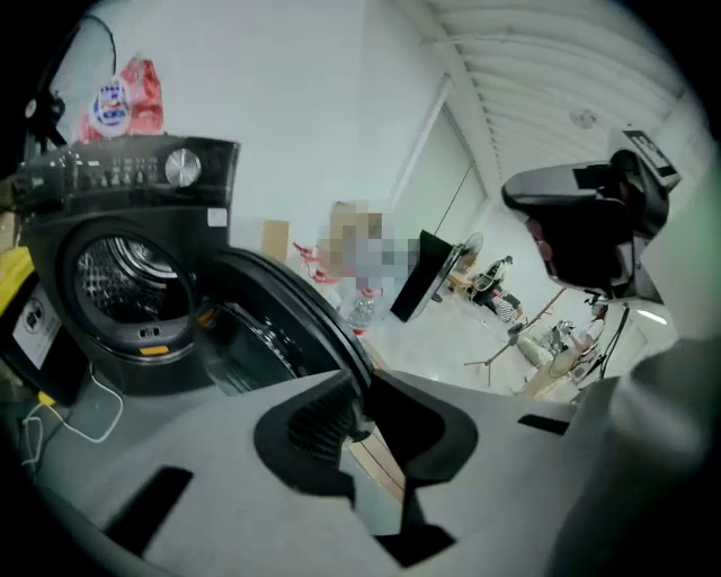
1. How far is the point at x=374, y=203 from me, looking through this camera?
Approx. 1.55 metres
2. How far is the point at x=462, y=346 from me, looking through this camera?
Approx. 1.80 metres
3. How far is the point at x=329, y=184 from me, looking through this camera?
Approx. 1.16 metres
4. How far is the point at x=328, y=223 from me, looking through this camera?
Approx. 1.38 metres
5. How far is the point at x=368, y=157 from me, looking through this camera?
Approx. 1.19 metres
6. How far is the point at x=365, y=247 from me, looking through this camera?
Approx. 1.37 metres
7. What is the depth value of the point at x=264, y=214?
Approx. 1.01 metres
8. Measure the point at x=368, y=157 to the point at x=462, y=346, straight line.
Approx. 2.21 metres
